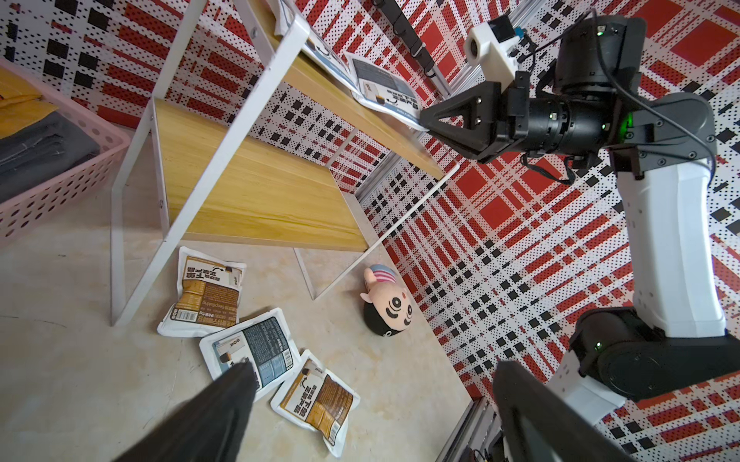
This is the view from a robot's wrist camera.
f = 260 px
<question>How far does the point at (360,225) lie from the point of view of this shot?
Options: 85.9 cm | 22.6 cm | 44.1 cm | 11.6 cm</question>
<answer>85.9 cm</answer>
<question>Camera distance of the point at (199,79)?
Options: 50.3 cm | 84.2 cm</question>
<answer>50.3 cm</answer>
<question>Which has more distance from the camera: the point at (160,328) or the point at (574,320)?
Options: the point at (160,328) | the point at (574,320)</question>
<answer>the point at (574,320)</answer>
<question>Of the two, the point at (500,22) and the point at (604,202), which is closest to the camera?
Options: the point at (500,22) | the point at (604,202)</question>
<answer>the point at (500,22)</answer>
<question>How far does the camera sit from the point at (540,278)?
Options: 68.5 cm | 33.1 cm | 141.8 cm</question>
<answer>68.5 cm</answer>
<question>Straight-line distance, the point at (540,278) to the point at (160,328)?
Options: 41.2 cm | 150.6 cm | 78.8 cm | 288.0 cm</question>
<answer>78.8 cm</answer>
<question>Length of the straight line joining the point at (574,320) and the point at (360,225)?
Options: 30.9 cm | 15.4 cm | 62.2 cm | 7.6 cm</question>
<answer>62.2 cm</answer>
